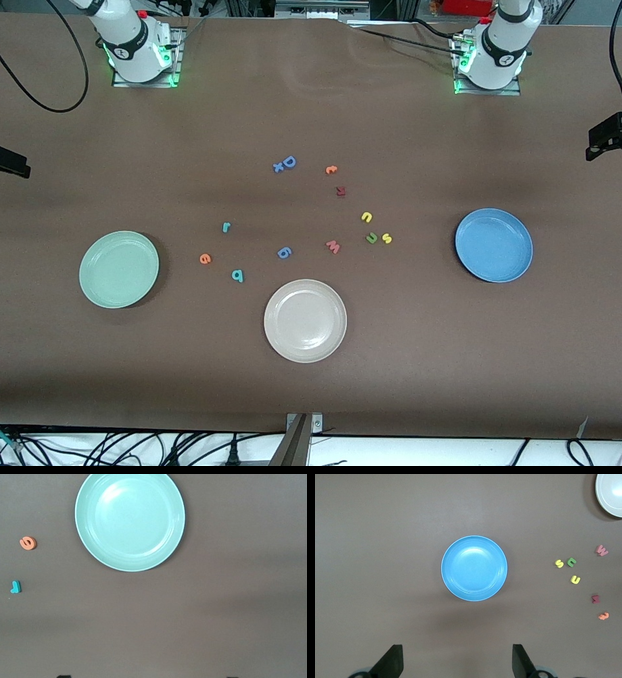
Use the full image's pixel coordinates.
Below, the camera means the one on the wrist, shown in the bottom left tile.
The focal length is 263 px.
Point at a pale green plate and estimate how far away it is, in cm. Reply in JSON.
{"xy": [130, 514], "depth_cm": 49.1}
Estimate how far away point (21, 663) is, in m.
0.591
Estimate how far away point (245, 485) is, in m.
0.482
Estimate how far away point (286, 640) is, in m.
0.578
